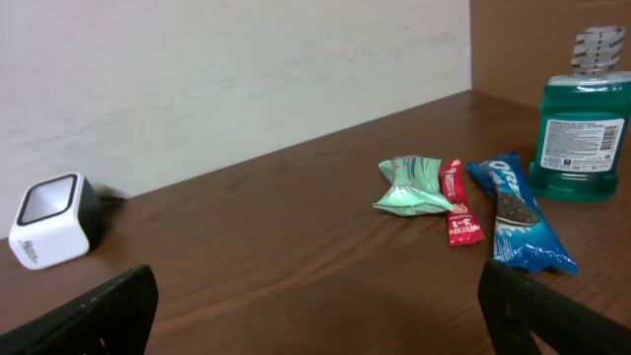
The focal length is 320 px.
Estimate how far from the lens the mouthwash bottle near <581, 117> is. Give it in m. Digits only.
0.305
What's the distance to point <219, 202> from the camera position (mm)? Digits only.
508
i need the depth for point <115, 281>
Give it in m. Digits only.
0.081
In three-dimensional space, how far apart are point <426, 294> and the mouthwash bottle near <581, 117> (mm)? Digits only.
227
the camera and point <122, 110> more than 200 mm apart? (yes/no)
yes
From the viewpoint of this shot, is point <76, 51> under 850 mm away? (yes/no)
yes
